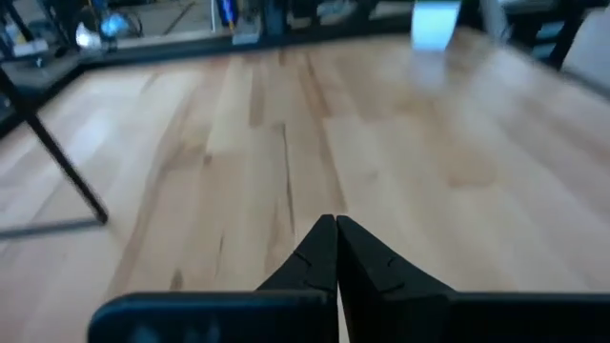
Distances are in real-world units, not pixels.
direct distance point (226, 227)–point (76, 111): 13.8in
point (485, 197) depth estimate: 9.8in
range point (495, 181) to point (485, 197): 1.0in
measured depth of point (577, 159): 10.9in
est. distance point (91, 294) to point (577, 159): 16.1in
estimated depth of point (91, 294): 8.2in
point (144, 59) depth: 22.5in
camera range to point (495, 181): 10.4in
